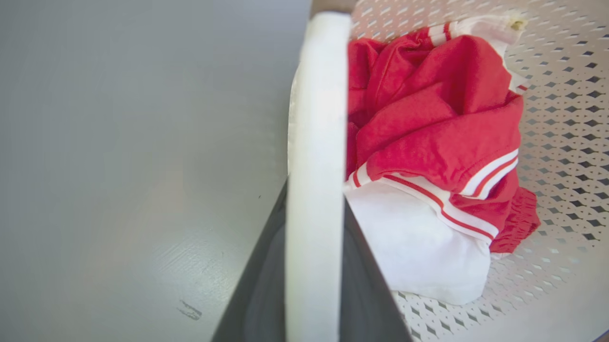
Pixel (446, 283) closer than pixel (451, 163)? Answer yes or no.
no
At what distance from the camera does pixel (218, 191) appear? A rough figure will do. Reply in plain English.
Maybe 18 cm.
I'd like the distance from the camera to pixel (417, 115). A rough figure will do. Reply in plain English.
Maybe 15 cm.
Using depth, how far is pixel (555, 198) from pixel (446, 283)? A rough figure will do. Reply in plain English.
I'd say 12 cm.
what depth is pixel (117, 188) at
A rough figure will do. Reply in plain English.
Approximately 16 cm.
